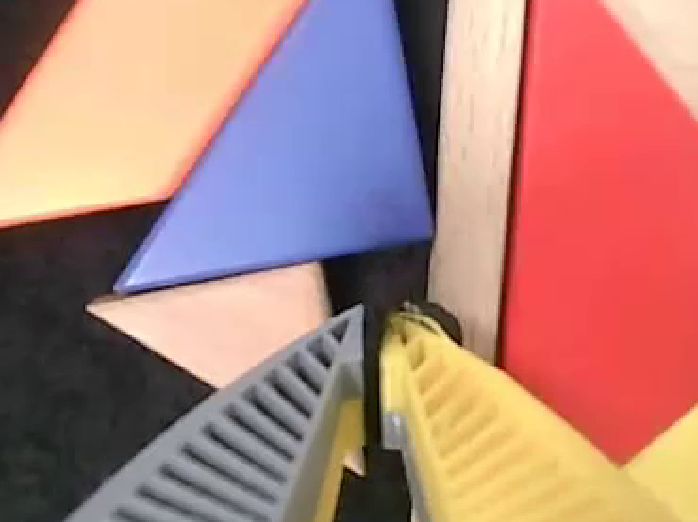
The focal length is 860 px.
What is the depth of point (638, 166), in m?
0.13
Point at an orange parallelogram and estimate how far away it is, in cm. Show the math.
Pixel: (146, 65)
Edge pixels: (67, 15), (219, 123)
Size in the image = sqrt((219 - 67)^2 + (123 - 15)^2) = 186 px
Actual size ≈ 2.5 cm
Depth = focal length * actual size / size in the image = 860 * 2.5 / 186 = 11.6 cm
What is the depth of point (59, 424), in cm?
13.3
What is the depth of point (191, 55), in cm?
11.6
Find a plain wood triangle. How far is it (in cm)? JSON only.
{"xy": [221, 323], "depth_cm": 12.3}
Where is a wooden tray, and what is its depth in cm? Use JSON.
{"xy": [485, 46], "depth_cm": 12.2}
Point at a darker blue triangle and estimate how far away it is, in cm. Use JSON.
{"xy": [306, 149], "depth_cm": 11.8}
